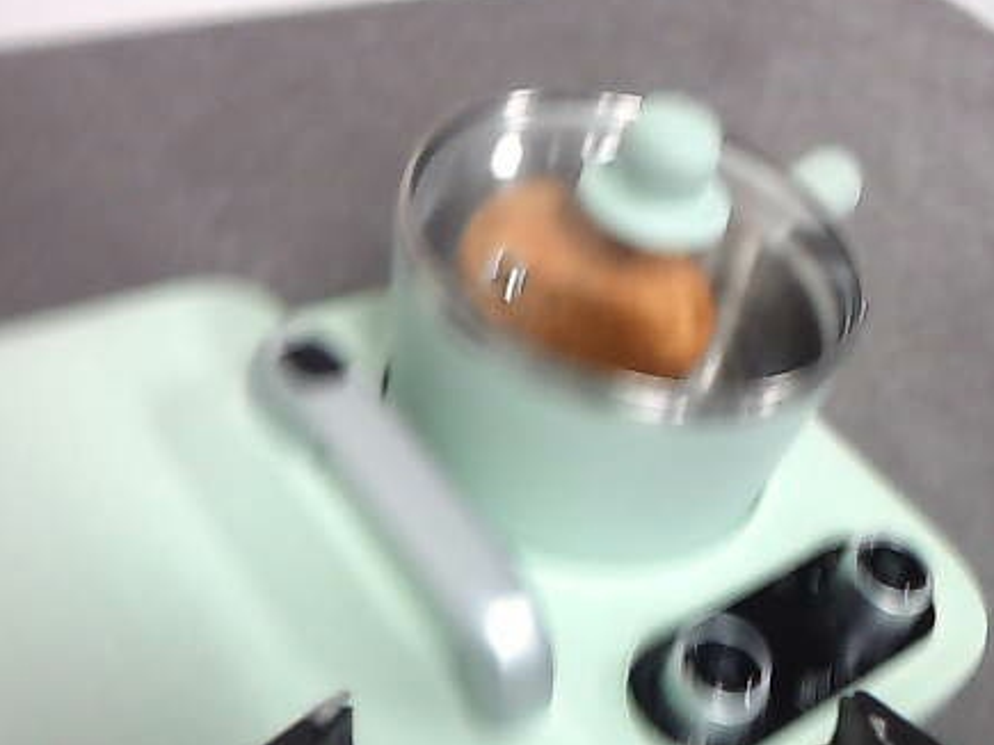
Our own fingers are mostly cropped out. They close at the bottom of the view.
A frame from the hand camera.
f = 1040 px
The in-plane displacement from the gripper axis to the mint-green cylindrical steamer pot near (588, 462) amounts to 0.4 cm left and 3.3 cm down.
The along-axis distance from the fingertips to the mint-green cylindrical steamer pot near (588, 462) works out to 18.9 cm.
